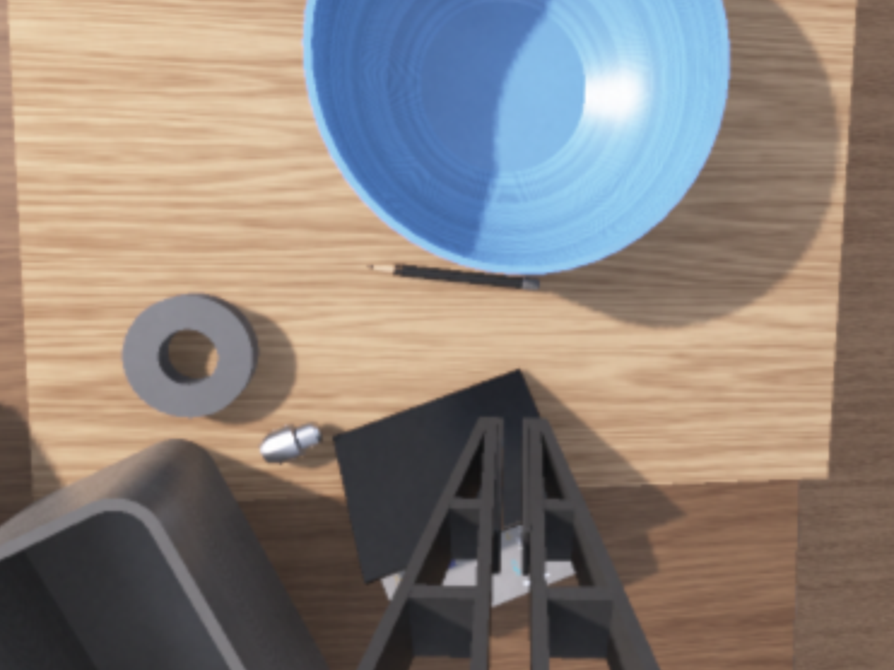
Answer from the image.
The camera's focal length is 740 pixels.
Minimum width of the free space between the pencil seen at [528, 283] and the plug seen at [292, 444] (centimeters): 10
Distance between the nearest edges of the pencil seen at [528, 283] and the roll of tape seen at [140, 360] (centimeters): 8
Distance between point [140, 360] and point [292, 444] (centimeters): 10
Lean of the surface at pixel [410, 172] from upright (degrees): 51
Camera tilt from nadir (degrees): 9
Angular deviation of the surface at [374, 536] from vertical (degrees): 45
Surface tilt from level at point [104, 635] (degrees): 0
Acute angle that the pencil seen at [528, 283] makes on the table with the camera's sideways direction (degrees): 6
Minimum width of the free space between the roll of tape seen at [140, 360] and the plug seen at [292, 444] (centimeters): 3
